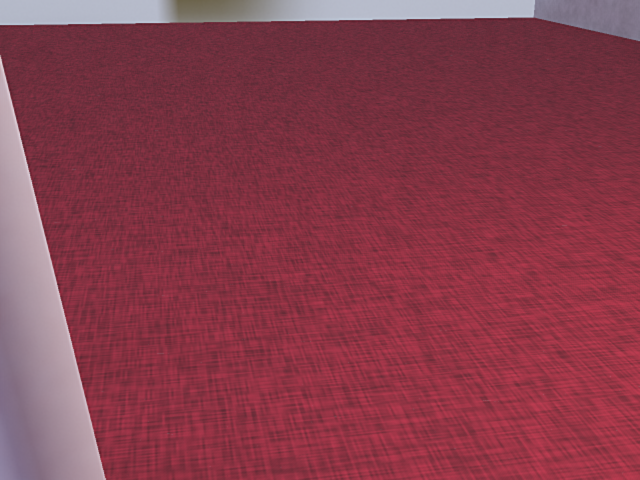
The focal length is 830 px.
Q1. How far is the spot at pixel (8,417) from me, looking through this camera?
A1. 345 mm

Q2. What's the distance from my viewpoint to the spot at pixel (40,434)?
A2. 353 mm

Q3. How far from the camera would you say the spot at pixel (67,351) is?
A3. 367 mm

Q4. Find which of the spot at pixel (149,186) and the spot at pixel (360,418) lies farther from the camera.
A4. the spot at pixel (149,186)

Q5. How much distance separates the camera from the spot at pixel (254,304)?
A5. 1150 mm

